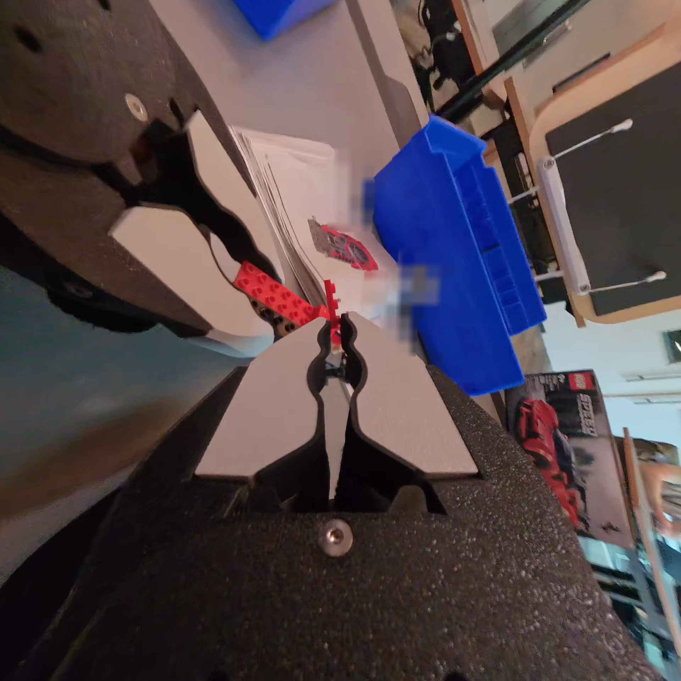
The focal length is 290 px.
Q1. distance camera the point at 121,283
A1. around 7.3 centimeters

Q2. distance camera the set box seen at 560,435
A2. around 48.6 centimeters

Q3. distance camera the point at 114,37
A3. around 7.4 centimeters

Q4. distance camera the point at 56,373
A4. around 13.4 centimeters

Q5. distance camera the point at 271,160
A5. around 25.2 centimeters

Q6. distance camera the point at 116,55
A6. around 7.3 centimeters

